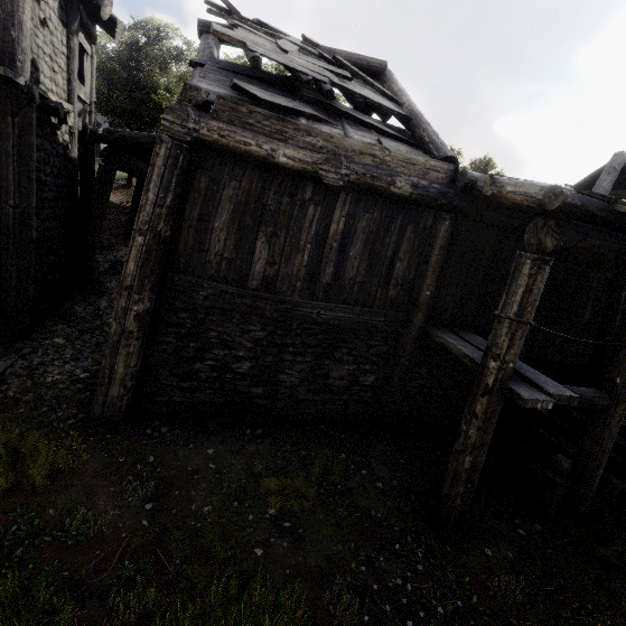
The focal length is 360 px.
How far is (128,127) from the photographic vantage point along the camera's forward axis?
21851 millimetres

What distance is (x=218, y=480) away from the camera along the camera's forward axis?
5.34 metres

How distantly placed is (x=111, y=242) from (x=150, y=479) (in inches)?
431

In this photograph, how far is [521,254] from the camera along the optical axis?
4.94m

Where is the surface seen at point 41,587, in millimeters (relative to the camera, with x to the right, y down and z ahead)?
(-2569, 2585, 3463)

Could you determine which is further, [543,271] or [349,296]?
[349,296]

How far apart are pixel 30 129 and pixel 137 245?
3872 mm

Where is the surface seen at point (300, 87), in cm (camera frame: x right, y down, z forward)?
(-23, -428, 661)

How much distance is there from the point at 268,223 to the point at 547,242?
13.4ft

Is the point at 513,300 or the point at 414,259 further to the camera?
the point at 414,259

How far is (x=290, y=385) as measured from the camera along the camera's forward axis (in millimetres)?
6744

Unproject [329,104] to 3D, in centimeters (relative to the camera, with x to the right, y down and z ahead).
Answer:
(31, -394, 658)

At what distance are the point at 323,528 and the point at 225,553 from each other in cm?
134

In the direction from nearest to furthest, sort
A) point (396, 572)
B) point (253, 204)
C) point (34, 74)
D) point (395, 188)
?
1. point (396, 572)
2. point (253, 204)
3. point (395, 188)
4. point (34, 74)

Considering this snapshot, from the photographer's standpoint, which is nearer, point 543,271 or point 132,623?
point 132,623

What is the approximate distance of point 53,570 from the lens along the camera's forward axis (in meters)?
3.66

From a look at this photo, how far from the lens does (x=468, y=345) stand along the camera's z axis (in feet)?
20.9

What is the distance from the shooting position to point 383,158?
619 centimetres

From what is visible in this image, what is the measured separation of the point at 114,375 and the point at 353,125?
6.14 metres

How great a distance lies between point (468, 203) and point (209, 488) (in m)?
6.46

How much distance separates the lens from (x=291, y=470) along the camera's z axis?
5833mm

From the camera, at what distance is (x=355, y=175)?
19.8 feet

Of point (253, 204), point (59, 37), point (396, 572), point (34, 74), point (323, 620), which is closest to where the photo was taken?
point (323, 620)
